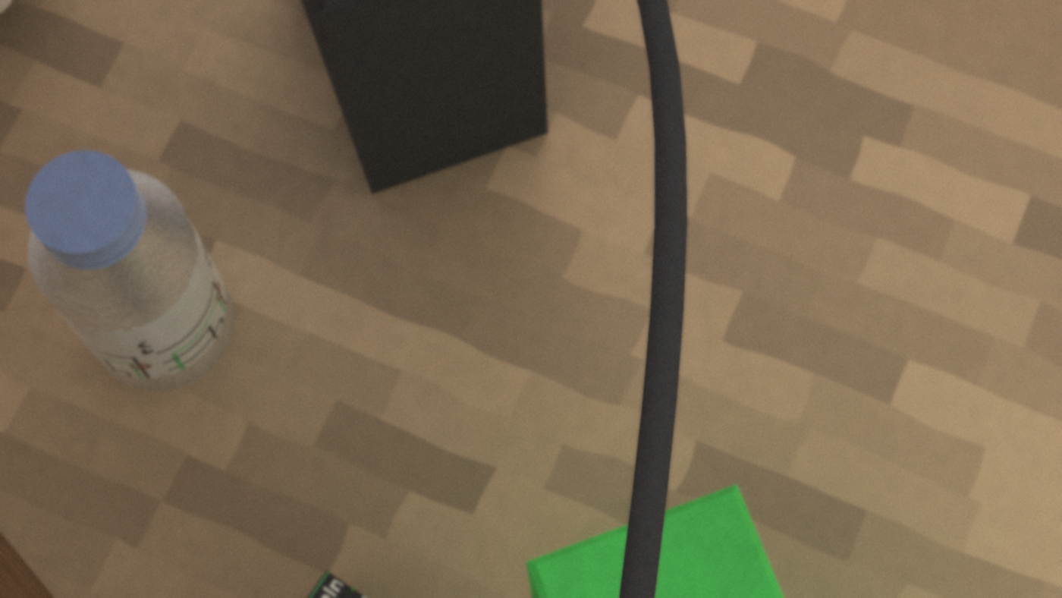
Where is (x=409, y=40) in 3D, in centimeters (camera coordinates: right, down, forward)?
(-3.4, -7.3, 52.1)

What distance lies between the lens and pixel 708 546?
18.43 inches

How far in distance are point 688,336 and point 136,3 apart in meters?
0.222

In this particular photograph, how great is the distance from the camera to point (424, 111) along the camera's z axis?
56.5 centimetres

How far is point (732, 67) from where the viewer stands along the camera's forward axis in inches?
24.48

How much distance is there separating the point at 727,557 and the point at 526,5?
168 mm

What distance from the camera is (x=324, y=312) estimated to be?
1.959ft

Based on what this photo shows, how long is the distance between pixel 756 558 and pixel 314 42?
25.8cm

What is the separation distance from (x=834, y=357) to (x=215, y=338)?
19.5 cm

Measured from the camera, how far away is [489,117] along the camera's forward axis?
23.07 inches

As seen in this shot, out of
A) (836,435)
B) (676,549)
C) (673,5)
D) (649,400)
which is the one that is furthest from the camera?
(673,5)

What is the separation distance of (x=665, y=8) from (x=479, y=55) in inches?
5.97

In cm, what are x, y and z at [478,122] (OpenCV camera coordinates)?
(-1.7, -5.6, 58.6)

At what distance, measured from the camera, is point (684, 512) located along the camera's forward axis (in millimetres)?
471

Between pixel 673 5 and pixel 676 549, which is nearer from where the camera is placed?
pixel 676 549

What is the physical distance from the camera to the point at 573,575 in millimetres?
467

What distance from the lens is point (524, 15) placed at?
53.2 centimetres

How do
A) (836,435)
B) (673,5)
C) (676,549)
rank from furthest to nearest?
(673,5), (836,435), (676,549)

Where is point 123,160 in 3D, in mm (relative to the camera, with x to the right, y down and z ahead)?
(-136, -46, 617)

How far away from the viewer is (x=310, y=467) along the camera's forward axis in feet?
1.904

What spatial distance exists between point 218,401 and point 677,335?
0.268 meters

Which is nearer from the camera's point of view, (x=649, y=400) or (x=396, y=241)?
(x=649, y=400)

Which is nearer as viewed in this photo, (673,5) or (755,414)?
(755,414)
